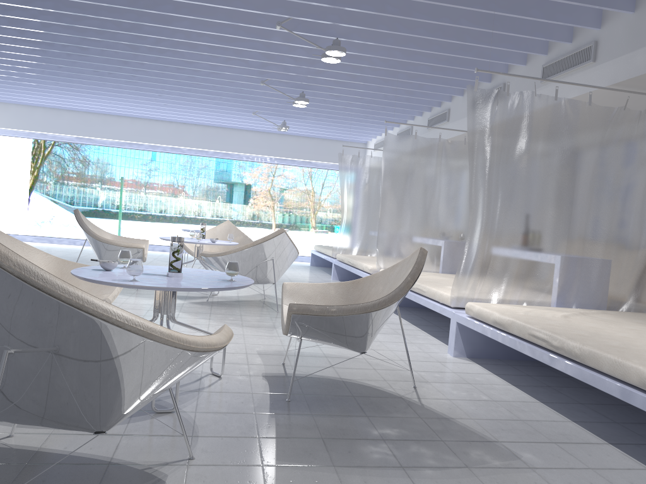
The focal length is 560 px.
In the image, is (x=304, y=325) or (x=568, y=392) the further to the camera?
(x=568, y=392)

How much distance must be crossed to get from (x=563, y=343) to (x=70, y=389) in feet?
7.03

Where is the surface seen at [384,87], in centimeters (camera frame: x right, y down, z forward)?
(74, -187, 677)

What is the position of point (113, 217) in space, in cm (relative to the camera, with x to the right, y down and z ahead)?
(-451, -52, 1203)

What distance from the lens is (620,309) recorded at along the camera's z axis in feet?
13.6

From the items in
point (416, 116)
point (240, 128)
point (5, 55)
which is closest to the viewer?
point (5, 55)

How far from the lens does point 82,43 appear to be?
583cm

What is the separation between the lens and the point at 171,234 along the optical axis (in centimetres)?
1225

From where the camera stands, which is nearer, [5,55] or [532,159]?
[532,159]

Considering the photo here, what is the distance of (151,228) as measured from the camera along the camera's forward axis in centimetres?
1217

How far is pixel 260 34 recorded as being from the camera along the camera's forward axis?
511 centimetres

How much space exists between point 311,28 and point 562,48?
2.11 metres

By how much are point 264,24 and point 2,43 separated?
3.22 metres

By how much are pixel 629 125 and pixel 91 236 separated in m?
4.74

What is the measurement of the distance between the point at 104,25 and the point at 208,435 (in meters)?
4.42

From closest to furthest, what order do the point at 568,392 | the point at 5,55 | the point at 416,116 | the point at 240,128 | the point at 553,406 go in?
the point at 553,406
the point at 568,392
the point at 5,55
the point at 416,116
the point at 240,128

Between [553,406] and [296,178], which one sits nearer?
[553,406]

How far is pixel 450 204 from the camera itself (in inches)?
242

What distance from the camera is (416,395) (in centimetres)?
288

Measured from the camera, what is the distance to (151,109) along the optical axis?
932 cm

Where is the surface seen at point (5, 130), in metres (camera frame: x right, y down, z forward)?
(-5.72, -2.02, 10.07)

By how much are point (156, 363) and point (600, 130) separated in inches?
146

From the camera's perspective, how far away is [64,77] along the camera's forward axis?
293 inches
